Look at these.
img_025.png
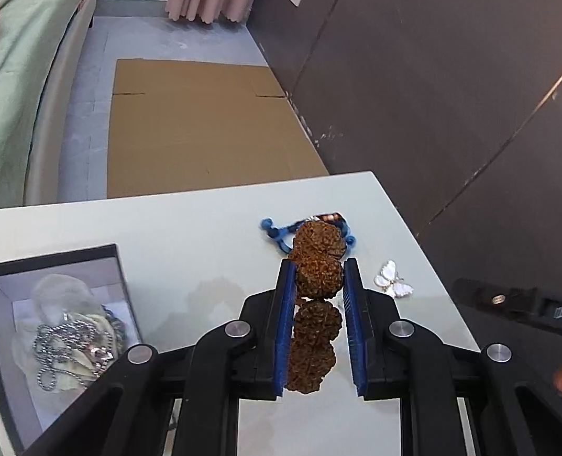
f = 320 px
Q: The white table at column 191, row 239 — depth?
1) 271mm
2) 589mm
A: 1
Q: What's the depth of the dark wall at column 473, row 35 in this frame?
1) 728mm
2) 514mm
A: 2
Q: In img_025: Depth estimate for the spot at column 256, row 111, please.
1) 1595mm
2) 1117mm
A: 2
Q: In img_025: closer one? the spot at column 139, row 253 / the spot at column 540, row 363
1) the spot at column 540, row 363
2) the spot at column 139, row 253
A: 2
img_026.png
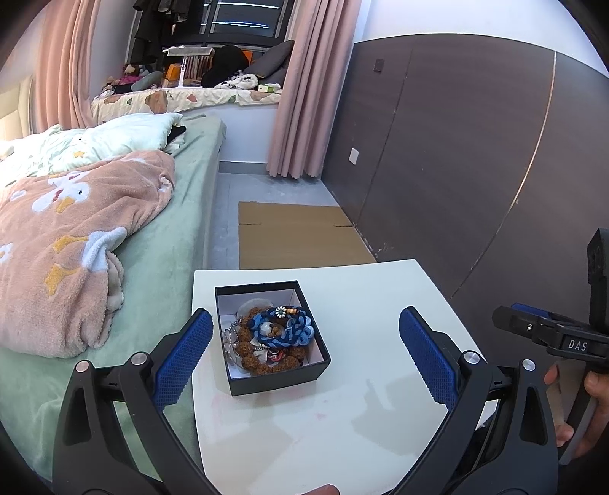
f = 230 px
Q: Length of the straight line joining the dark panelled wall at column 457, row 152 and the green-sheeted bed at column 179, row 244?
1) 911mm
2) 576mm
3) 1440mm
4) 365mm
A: 1
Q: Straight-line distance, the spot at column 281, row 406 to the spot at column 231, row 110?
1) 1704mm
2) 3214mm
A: 1
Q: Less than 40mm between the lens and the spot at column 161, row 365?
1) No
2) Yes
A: 1
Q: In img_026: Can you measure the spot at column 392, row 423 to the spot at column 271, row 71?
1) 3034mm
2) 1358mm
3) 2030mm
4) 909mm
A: 3
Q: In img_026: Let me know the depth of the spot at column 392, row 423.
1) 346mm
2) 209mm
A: 2
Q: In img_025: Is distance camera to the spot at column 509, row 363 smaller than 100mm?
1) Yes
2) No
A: 1
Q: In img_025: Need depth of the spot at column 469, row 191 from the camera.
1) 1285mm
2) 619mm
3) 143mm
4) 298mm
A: 2
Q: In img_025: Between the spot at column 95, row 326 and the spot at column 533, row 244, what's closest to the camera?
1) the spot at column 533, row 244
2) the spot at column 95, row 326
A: 2
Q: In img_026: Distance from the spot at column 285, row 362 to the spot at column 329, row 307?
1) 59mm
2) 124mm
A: 2
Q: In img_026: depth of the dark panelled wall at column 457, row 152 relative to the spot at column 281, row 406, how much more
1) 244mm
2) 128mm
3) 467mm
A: 3
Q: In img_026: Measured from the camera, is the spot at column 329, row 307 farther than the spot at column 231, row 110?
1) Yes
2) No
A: 2
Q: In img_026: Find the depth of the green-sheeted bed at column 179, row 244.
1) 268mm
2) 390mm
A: 2
